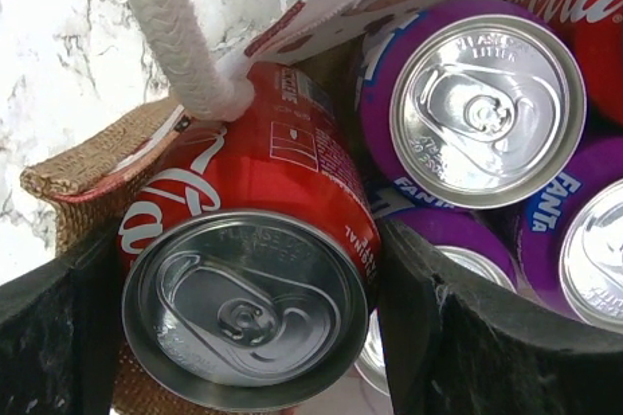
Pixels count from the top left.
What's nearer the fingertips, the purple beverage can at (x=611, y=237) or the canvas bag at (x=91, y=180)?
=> The canvas bag
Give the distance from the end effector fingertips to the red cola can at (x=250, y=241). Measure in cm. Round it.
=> 4 cm
